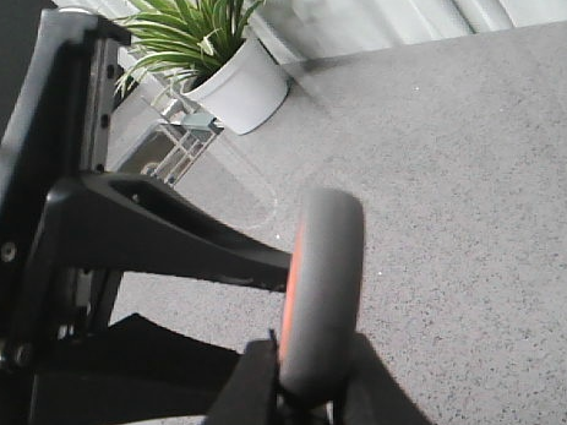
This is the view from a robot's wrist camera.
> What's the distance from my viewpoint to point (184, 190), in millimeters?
around 1206 mm
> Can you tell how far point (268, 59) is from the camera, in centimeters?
around 114.1 cm
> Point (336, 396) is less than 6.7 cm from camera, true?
no
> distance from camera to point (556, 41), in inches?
around 26.1 in
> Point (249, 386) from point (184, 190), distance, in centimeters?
around 113.2 cm
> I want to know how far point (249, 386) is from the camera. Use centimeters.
around 9.3 cm
